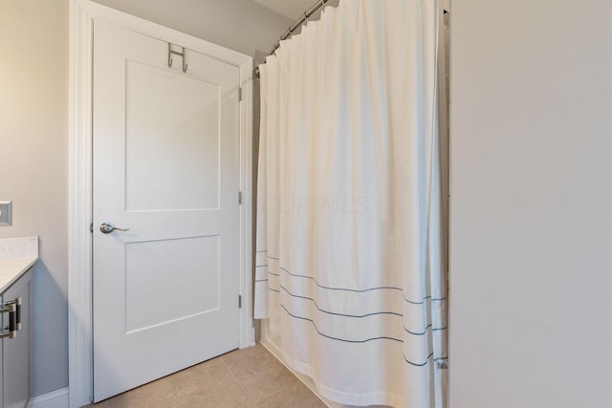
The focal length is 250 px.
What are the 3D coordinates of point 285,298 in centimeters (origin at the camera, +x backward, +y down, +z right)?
(-138, 52, -11)

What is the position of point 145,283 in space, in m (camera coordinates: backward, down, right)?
(-1.53, 0.49, -0.98)

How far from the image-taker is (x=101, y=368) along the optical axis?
4.60ft

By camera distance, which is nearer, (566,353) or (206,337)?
(566,353)

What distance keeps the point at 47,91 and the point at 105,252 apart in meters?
0.88

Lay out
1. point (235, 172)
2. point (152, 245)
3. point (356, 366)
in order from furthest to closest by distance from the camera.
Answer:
point (235, 172) → point (152, 245) → point (356, 366)

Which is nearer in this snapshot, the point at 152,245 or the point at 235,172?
the point at 152,245

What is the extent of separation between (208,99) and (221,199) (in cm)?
69

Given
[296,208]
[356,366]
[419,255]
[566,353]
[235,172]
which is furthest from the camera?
[235,172]

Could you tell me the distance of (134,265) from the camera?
1495mm

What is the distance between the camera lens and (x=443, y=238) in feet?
2.77

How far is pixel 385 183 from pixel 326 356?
0.79 metres

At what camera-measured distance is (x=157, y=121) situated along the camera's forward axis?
154 cm

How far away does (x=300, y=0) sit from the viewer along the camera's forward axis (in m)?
1.84

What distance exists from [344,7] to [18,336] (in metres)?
1.98

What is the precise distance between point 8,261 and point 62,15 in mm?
1263

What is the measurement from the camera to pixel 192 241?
1.69 meters

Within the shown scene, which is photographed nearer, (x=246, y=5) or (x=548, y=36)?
(x=548, y=36)

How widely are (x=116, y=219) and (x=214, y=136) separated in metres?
0.78

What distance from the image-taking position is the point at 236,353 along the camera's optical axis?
6.01 feet

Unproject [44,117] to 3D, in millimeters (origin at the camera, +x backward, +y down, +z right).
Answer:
(-1279, -445, -1338)

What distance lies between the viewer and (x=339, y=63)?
3.58 ft

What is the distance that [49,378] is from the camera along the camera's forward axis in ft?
4.28
